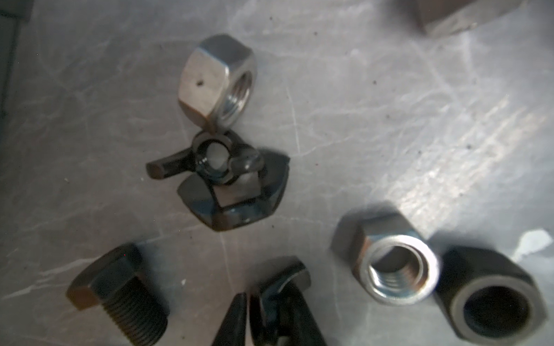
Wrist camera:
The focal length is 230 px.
What's the depth of the black wing nut at (282,272) in this frame? I need it in mm. -> 94 mm
How far off is the spot at (321,50) from whoever took this picture? I need it in mm. -> 75 mm
depth check: the spot at (494,109) vs the spot at (135,123), which is farther -> the spot at (135,123)
